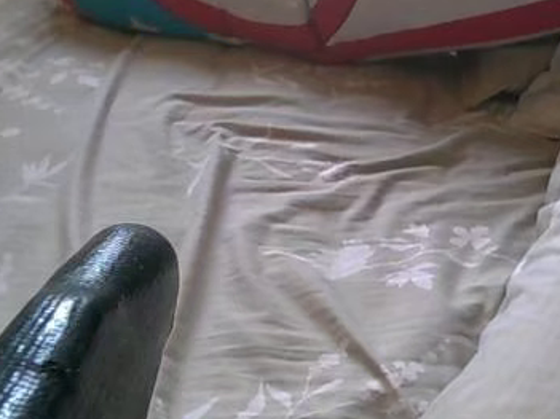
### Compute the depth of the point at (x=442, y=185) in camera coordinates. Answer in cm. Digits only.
71.4

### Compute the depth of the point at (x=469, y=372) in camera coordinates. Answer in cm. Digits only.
41.7

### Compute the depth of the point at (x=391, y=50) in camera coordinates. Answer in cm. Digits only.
88.0

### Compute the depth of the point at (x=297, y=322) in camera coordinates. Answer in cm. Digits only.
53.9

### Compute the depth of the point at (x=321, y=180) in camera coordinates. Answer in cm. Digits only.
72.2

